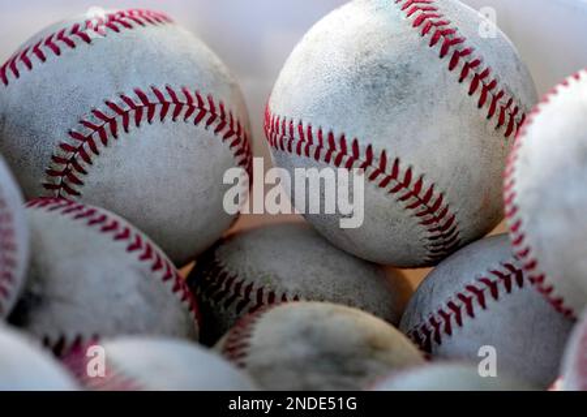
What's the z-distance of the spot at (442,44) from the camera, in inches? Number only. 17.9
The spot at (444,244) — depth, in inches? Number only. 18.6
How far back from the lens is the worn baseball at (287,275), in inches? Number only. 19.0
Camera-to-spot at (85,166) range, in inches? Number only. 18.1
